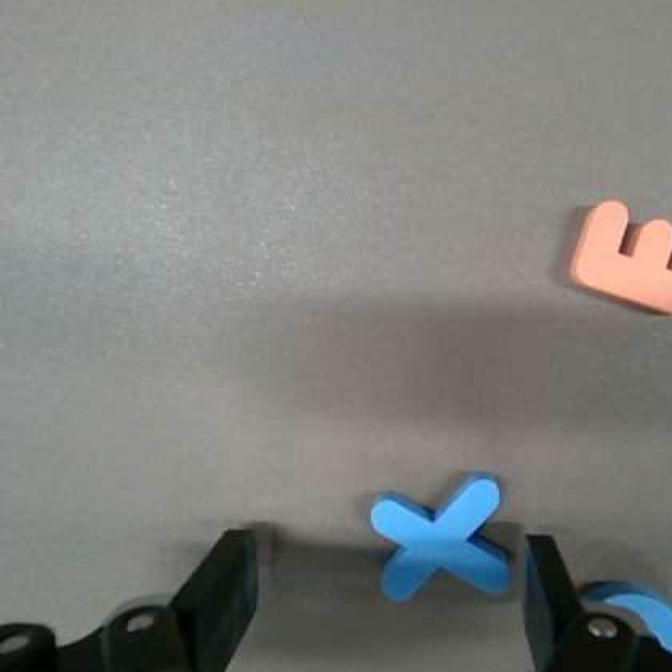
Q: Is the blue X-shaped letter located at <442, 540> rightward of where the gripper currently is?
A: yes
